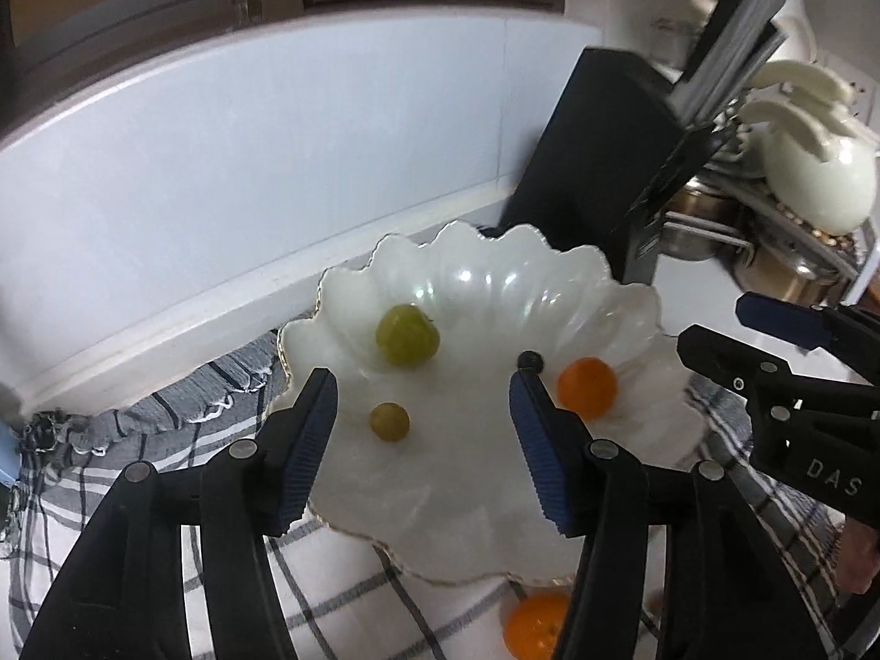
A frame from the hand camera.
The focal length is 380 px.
Looking through the camera, which side of the orange at x=588, y=384 does the brownish-yellow round fruit at x=388, y=421 sit on, left or right?
[A] right
[B] left
[B] left

Keeping the orange at x=588, y=384 visible while masking the brownish-yellow round fruit at x=388, y=421, from which side of the image should a card slide in: left or right?
[A] left
[B] right
[A] left

